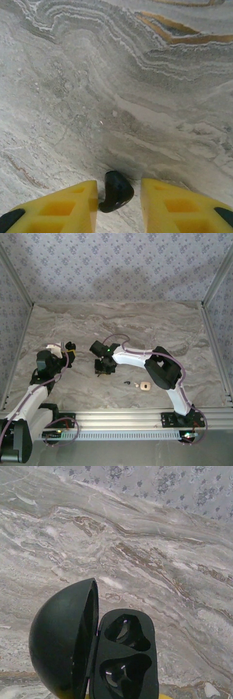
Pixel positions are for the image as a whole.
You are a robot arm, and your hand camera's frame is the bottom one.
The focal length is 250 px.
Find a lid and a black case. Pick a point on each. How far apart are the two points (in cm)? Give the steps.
Lid: pixel (63, 641), depth ≈ 6.6 cm
Black case: pixel (123, 669), depth ≈ 8.0 cm
Gap in the image plane ≈ 2.0 cm
Depth gap = 8.0 − 6.6 = 1.4 cm
Distance = √(gap in the image plane² + depth gap²) = √(2.0² + 1.4²) = 2.4 cm
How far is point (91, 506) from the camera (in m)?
0.427
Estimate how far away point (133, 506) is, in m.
0.491
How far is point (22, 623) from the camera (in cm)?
24.3
